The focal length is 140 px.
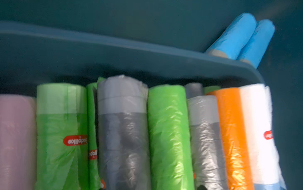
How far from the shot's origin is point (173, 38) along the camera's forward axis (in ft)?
0.816

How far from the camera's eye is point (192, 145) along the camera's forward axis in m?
0.139

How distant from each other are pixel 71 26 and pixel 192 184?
0.225m

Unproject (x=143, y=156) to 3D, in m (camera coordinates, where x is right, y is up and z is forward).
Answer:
(-0.007, -0.049, 0.116)

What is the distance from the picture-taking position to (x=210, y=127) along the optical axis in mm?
144

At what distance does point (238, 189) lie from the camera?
5.88 inches

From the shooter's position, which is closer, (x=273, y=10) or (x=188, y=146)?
(x=188, y=146)

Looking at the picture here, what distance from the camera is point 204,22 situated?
28.5 centimetres

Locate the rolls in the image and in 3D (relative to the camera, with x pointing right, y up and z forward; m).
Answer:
(168,140), at (0.016, -0.039, 0.122)

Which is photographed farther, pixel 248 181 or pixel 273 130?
pixel 273 130

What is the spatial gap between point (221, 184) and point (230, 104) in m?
0.085

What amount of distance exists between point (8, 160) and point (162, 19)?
257 millimetres

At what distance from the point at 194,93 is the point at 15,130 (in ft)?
0.622

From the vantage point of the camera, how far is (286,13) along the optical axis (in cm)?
42.2

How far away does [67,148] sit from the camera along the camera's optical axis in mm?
122

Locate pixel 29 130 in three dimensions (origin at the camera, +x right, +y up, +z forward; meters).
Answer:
(-0.108, -0.029, 0.118)

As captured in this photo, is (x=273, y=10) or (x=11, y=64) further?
(x=273, y=10)

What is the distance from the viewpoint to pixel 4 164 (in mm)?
108
